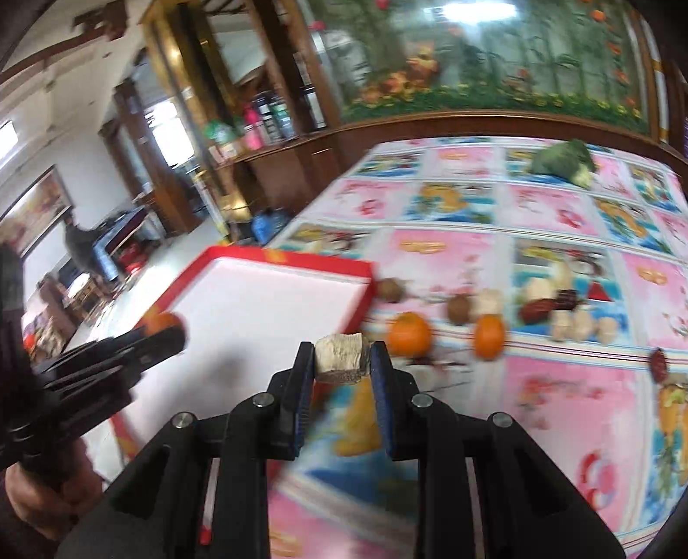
**how much deeper in the frame is the surface at 133,194 than the surface at 111,318
(Unit: m)**
1.22 m farther.

**how much deeper in the frame is the surface at 144,200 than the surface at 255,189
(Unit: m)**
1.19 m farther.

**how much deeper in the frame is the surface at 219,156 than the surface at 408,172
(Unit: m)**
1.23 m farther.

**Please report the distance between the lens and the surface at 220,215. (Unit: m)**
Roughly 2.21 m.

